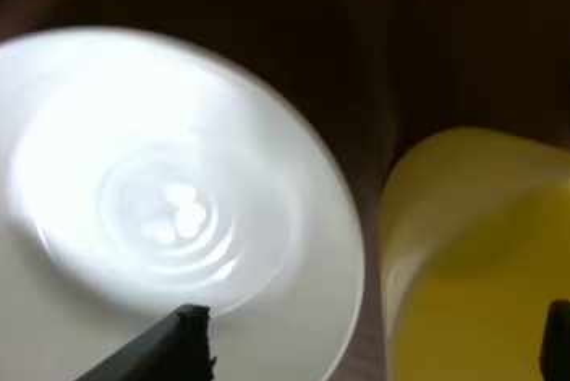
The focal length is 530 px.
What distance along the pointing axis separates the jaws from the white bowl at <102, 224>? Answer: 2.8 inches
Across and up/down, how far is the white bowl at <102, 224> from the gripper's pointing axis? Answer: Left 3.4 inches and down 1.1 inches
